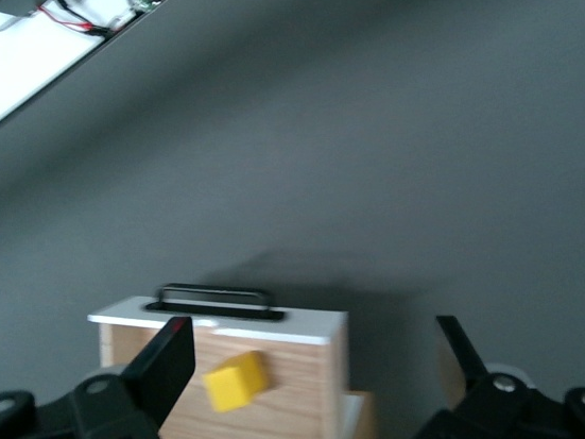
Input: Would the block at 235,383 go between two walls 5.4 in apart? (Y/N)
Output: Y
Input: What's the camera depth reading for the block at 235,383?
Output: 20.1 in
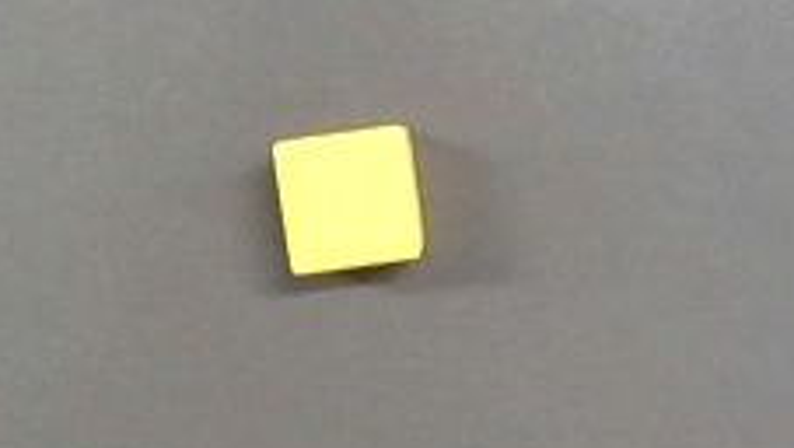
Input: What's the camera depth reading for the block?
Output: 19.8 in
